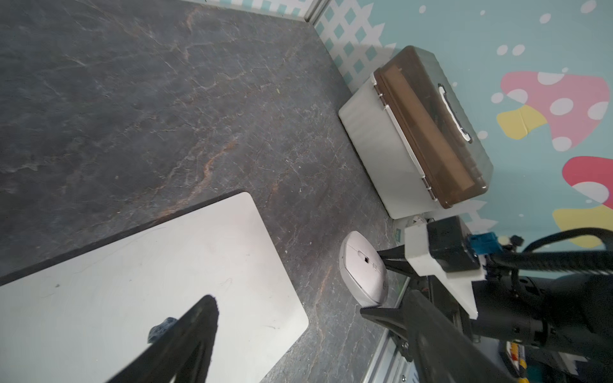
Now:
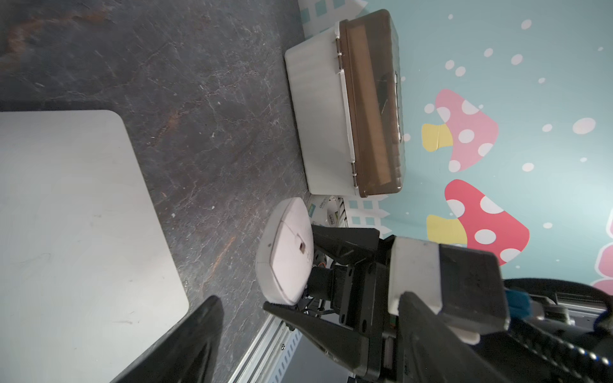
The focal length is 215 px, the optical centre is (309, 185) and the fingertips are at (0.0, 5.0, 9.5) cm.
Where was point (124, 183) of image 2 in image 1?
[257, 233]
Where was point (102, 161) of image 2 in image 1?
[245, 222]
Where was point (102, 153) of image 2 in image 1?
[245, 217]
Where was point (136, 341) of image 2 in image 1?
[279, 342]
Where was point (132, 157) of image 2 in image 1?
[259, 217]
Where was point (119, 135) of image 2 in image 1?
[250, 205]
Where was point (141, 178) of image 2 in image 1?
[265, 228]
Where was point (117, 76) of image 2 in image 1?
[244, 171]
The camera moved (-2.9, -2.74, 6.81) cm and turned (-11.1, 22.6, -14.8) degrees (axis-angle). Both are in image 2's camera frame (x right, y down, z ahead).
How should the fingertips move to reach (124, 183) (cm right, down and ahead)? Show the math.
Match in image 1: (257, 233)
Lens distortion: small, but non-square pixels can throw off triangulation
Estimated depth ~ 20.4 cm
Right of the camera = (x - centre x) * depth / focal length = (124 - 309) * 20.4 / 215 = -17.6 cm
Down from the camera = (y - centre y) * depth / focal length = (183 - 185) * 20.4 / 215 = -0.2 cm
From the fingertips = (right, down, depth) - fingertips = (-17.6, -0.2, 20.4) - (0.0, 5.0, 9.5) = (-17.6, -5.2, 10.9) cm
If I closed now, would that point be between the fingertips? no
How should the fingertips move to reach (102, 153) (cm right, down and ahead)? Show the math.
Match in image 1: (245, 217)
Lens distortion: small
With the camera's turn undone = (245, 217) rotated by (11.1, -22.6, 14.8) degrees = (133, 143)
Shift in x = 133 - 102 = 31 px
Pixels from centre = 133 - 309 = -176 px
Depth = (focal length * move right - pixels from centre * move ahead) / shift = (215 * (-2.9) - (-176) * 6.81) / 31 = (-623.5 - (-1198.56)) / 31 = 575.06 / 31 = 18.6 cm
Right of the camera ~ -18.0 cm
Down from the camera ~ -2.6 cm
From the fingertips = (right, down, depth) - fingertips = (-18.0, -2.6, 18.6) - (0.0, 5.0, 9.5) = (-18.0, -7.6, 9.1) cm
If I closed now, would that point be between the fingertips? no
